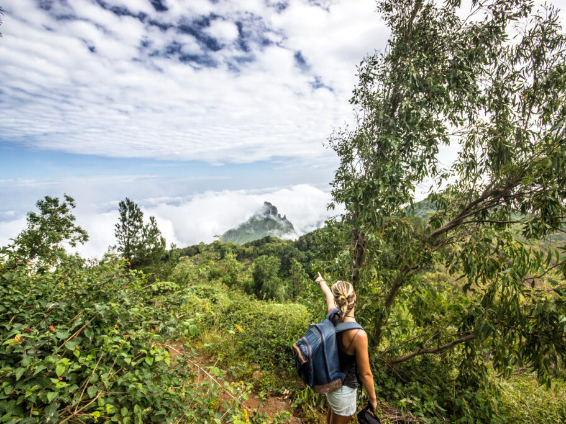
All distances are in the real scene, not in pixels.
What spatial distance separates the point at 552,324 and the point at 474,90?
3.17m

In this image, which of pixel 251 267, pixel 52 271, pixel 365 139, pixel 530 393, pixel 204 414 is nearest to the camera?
pixel 204 414

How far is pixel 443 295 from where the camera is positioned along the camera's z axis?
164 inches

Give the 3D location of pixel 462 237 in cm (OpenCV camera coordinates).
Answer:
(291, 42, 414)

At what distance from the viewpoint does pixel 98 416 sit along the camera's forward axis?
1.72 m

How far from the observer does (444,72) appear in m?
3.76

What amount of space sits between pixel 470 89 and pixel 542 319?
3.17 meters

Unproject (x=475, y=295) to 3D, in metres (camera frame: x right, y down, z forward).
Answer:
(2.87, 1.25, 3.81)

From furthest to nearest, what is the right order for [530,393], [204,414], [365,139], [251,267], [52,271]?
[251,267]
[530,393]
[365,139]
[52,271]
[204,414]

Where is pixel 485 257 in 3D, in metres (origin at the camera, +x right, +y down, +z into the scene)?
(2.82, 0.64, 3.55)

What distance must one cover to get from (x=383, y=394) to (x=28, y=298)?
464cm

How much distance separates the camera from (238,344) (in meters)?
4.82

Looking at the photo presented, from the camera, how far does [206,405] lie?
8.07ft

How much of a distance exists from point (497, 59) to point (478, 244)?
2829mm

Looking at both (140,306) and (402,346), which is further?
(402,346)

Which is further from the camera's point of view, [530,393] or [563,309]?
[530,393]

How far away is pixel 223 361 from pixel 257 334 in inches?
36.1

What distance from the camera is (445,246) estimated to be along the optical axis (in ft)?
14.0

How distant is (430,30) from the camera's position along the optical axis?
12.7ft

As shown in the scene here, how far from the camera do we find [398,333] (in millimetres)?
4334

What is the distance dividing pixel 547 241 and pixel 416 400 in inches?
123

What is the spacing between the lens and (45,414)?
1.56m

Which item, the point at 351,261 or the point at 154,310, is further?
the point at 351,261
